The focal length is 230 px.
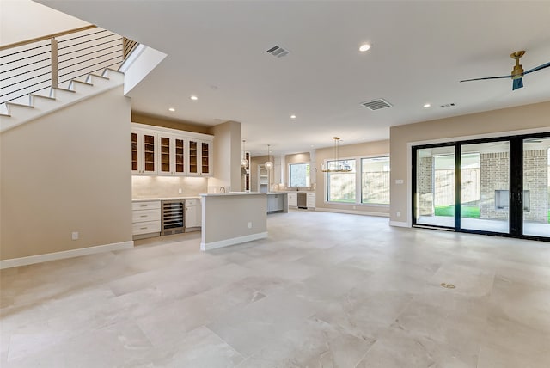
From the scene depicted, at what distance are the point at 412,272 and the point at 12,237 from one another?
613cm

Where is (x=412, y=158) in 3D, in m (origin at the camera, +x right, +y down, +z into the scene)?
(4.01, -0.74, 6.80)

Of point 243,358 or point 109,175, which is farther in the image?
point 109,175

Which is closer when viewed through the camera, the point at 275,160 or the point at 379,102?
the point at 379,102

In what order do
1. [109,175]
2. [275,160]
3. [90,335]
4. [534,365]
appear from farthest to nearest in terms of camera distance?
[275,160], [109,175], [90,335], [534,365]

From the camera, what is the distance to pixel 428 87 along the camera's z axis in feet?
13.8

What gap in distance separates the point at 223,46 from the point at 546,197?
7.20m

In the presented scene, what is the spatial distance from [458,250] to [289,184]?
9.13 meters

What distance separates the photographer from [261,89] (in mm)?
4297

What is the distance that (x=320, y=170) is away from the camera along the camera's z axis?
11.2 m

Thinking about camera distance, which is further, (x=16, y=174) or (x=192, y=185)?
(x=192, y=185)

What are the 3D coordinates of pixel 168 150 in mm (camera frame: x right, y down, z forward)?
(-2827, -897, 6148)

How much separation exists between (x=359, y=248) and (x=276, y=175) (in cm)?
918

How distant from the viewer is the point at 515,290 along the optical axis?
2.80 meters

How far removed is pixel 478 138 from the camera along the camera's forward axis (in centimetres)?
575

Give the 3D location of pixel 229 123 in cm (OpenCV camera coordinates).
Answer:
(-125, -168, 646)

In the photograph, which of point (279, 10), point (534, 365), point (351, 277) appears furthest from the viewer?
point (351, 277)

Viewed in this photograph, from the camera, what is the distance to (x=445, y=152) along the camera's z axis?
20.8ft

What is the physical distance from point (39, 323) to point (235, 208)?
324 centimetres

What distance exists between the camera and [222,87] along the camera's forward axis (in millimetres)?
4195

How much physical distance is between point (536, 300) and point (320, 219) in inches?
238

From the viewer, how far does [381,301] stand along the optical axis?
2.53 m

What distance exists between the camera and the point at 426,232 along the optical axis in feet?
20.0
